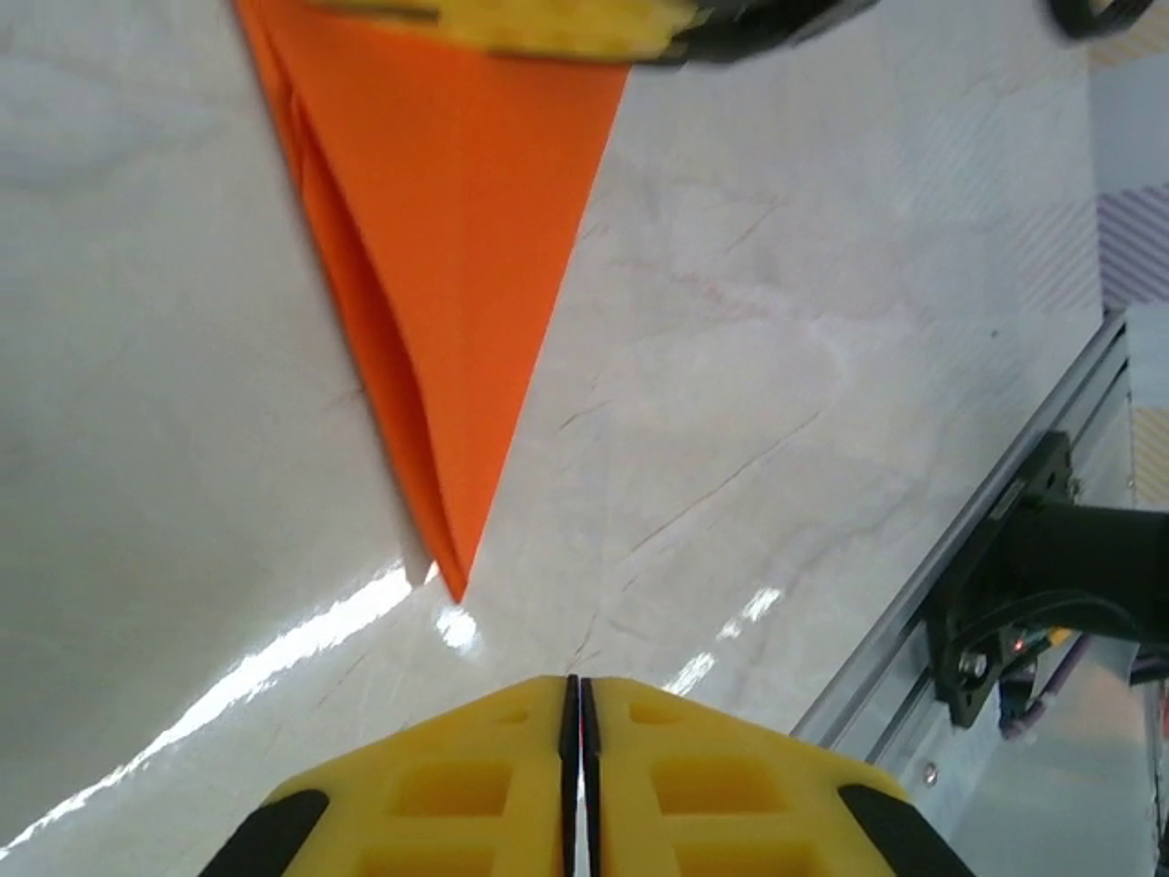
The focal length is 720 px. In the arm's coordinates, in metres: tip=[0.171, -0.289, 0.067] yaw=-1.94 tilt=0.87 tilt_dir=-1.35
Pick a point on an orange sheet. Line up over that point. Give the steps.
Orange sheet: at (444, 163)
Spot straight below the gripper: (372, 630)
Offset right in the image ≈ 0.014 m
Offset up in the image ≈ 0.088 m
Image right, in the arm's axes = (cos(yaw), sin(yaw)) = (cos(-1.94), sin(-1.94)) = (-0.361, -0.933)
Image up, in the arm's axes = (-sin(yaw), cos(yaw)) = (0.933, -0.361)
Move = offset right × image right + offset up × image up = 0.014 × (-0.361, -0.933) + 0.088 × (0.933, -0.361) = (0.077, -0.045) m
Goal = tip + move = (0.171, -0.289) + (0.077, -0.045) = (0.248, -0.334) m
Length of the move = √(0.077² + (-0.045)²) = 0.089 m
Lined up to begin with (within 0.02 m)? 0.089 ≥ 0.02, so no
